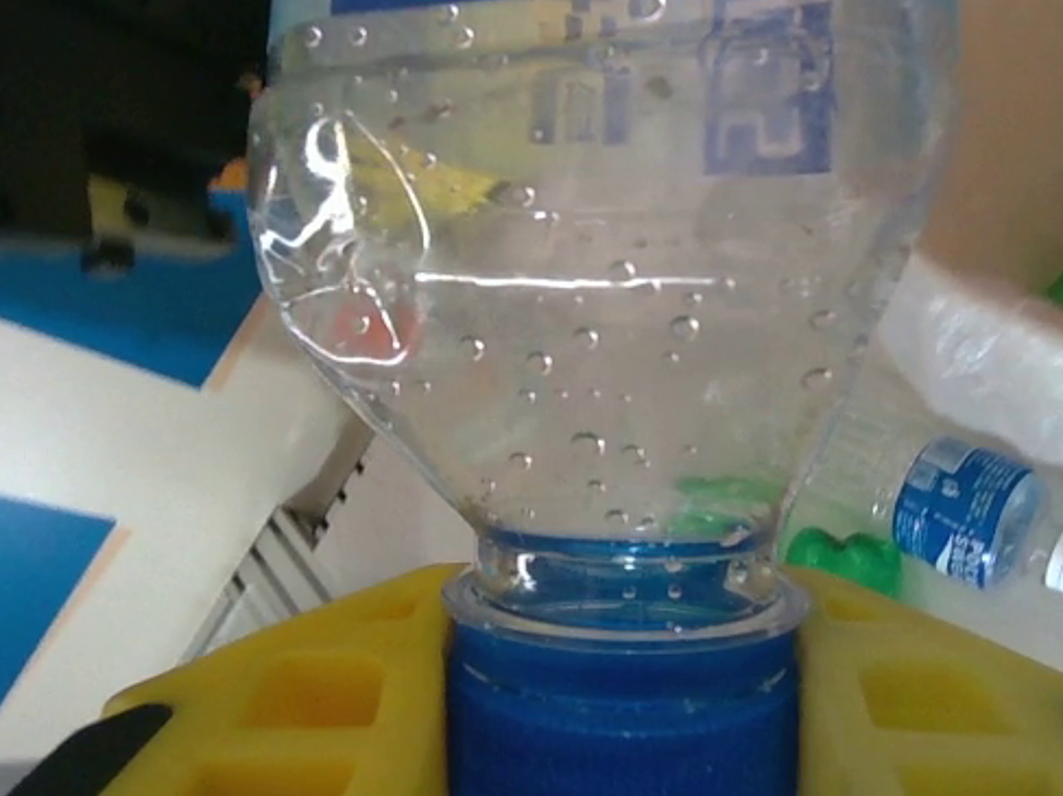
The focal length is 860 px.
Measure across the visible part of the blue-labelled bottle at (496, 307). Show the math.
Physical size ≈ 5.4 cm
Opposite edges: (282, 307), (876, 307)
Size in pixels = 876 − 282 = 594 px
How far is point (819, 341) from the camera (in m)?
0.074
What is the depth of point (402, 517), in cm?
68.6
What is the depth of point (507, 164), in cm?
7.0
